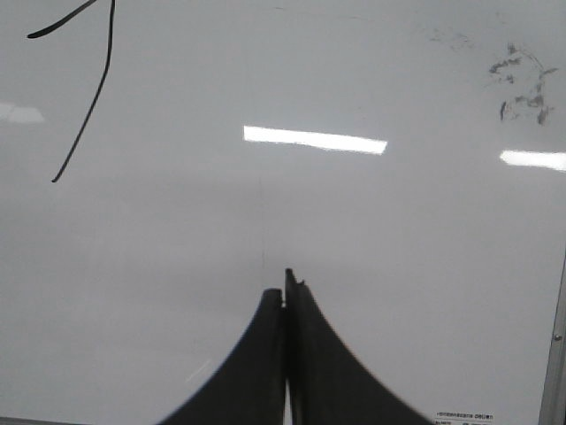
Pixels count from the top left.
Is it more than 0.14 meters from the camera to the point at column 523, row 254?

Yes

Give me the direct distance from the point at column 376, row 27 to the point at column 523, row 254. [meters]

~0.211 meters

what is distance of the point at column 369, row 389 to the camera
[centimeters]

~6.9 centimeters

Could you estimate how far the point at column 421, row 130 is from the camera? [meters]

~0.339 meters

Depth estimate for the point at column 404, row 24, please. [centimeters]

~33.2 centimeters

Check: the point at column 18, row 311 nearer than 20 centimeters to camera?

No

